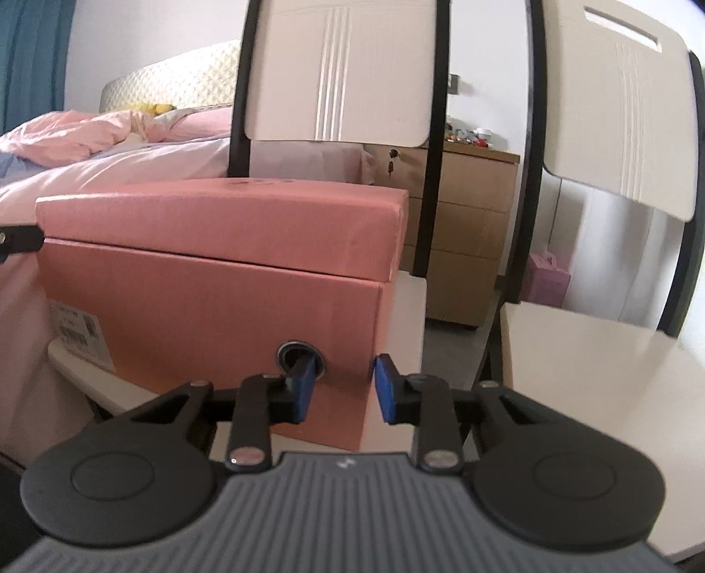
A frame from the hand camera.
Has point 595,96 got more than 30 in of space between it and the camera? no
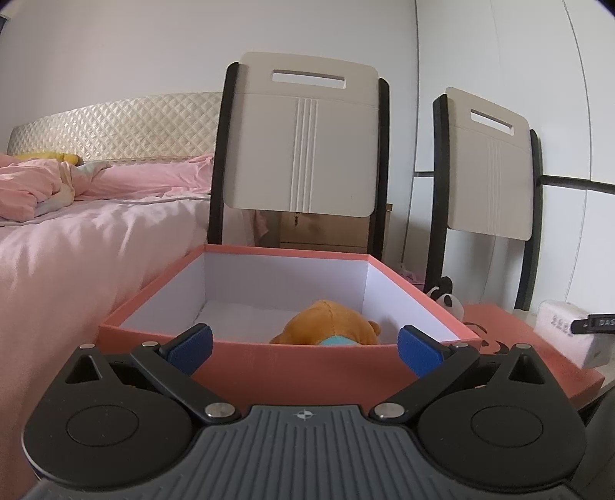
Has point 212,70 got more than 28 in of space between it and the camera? yes
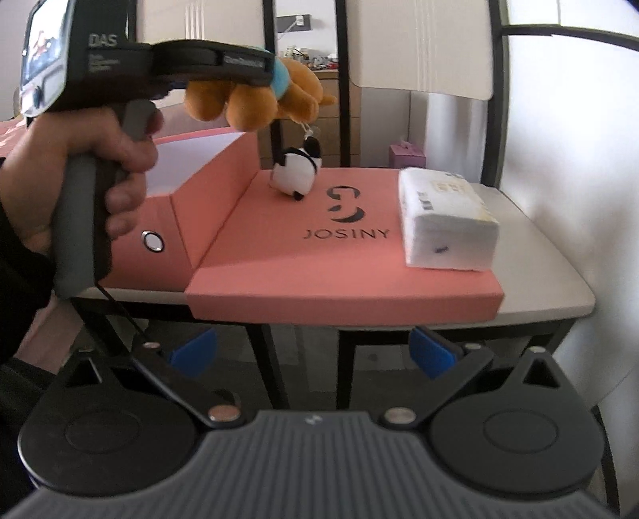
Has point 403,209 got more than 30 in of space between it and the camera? no
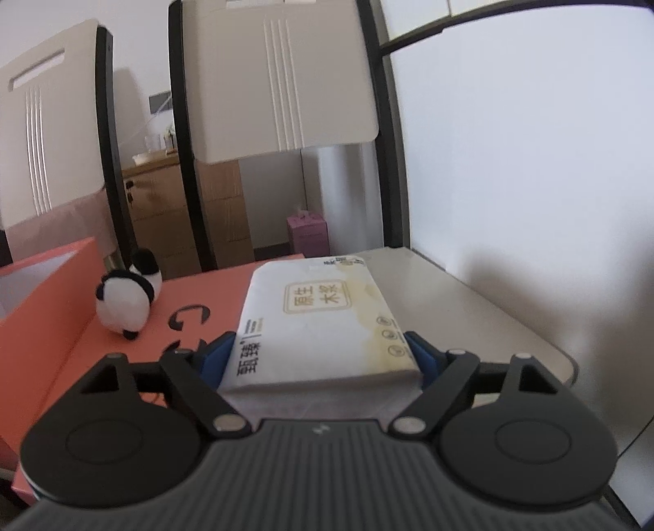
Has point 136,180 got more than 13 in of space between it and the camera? yes
